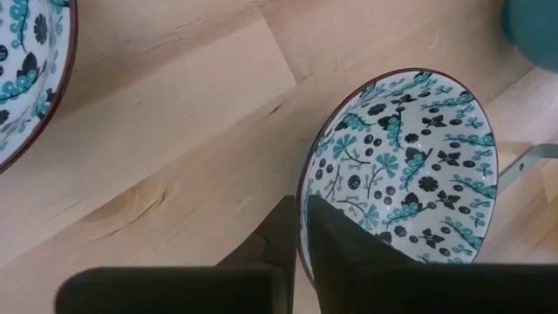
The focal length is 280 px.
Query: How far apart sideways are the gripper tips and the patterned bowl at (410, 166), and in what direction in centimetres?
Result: Right: 7.2 cm
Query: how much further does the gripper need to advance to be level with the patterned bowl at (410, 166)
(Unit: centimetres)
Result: 6.7 cm
